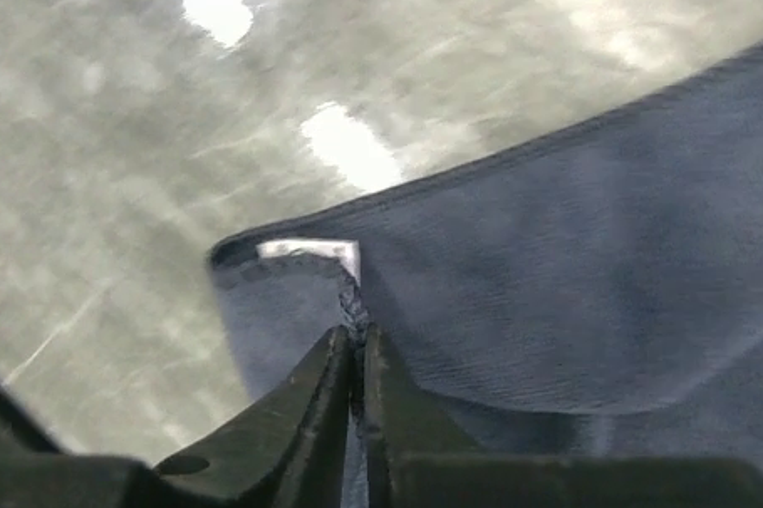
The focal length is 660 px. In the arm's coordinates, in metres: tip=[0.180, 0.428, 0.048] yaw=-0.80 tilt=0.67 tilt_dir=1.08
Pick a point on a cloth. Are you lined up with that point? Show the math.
Cloth: pixel (666, 275)
Spot straight below the gripper: (384, 309)
Offset right in the image ≈ 0.068 m
Offset up in the image ≈ 0.015 m
Image right, in the arm's axes = (cos(yaw), sin(yaw)) = (cos(-0.80), sin(-0.80)) = (0.697, -0.717)
Image up, in the arm's axes = (-sin(yaw), cos(yaw)) = (0.717, 0.697)
Move = offset right × image right + offset up × image up = 0.068 × (0.697, -0.717) + 0.015 × (0.717, 0.697) = (0.058, -0.038) m
Target = tip + move = (0.180, 0.428) + (0.058, -0.038) = (0.238, 0.390) m
Distance to move = √(0.058² + (-0.038)²) = 0.069 m
Lined up (within 0.02 m)? 0.069 ≥ 0.02, so no
